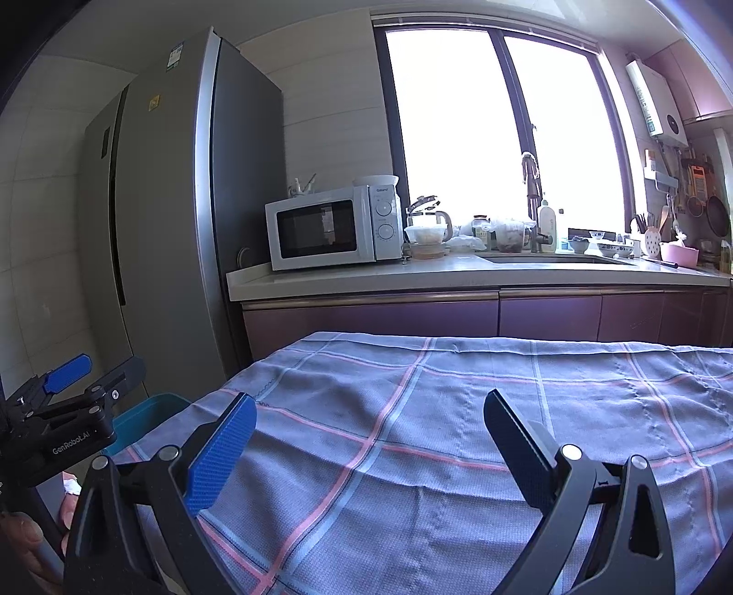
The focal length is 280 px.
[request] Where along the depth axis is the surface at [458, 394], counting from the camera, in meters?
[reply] 0.304 meters
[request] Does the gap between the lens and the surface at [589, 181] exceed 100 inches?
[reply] nope
